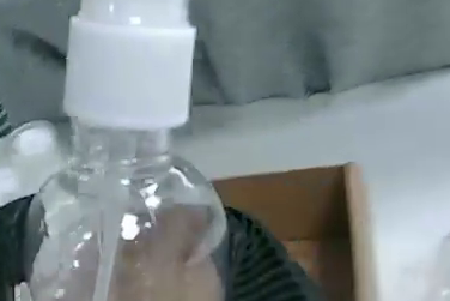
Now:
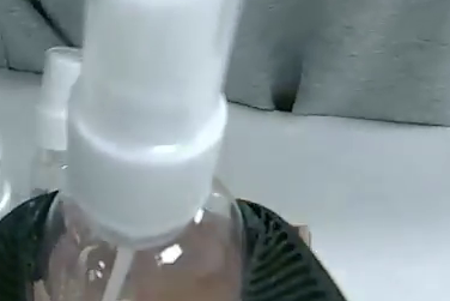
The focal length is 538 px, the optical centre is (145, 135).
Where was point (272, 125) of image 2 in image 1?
[311, 107]
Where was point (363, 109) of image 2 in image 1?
[391, 71]
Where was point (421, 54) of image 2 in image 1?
[425, 5]
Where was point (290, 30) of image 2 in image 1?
[295, 21]
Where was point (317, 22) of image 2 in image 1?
[317, 6]
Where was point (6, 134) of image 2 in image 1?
hidden
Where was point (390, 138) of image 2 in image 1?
[427, 90]
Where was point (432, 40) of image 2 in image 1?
out of view
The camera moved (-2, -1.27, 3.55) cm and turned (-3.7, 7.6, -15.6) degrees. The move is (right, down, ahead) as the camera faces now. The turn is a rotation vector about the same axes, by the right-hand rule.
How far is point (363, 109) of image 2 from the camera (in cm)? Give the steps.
Match in image 1: (391, 71)
Lens distortion: small
With the camera's turn undone = (391, 71) rotated by (3.7, -7.6, 15.6) degrees = (323, 96)
Shift in x = 323 - 363 = -40 px
Pixels from centre = 323 - 145 = 178 px
Depth = (focal length * move right - pixels from centre * move ahead) / shift = (538 * (-2) - 178 * 3.55) / (-40) = (-1076 - 631.9) / (-40) = -1707.9 / (-40) = 42.7 cm
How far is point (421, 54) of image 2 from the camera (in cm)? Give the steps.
Match in image 1: (425, 5)
Lens distortion: small
With the camera's turn undone = (425, 5) rotated by (3.7, -7.6, 15.6) degrees = (371, 45)
Shift in x = 371 - 421 = -50 px
Pixels from centre = 371 - 145 = 226 px
Depth = (focal length * move right - pixels from centre * move ahead) / shift = (538 * (-2) - 226 * 3.55) / (-50) = (-1076 - 802.3) / (-50) = -1878.3 / (-50) = 37.6 cm
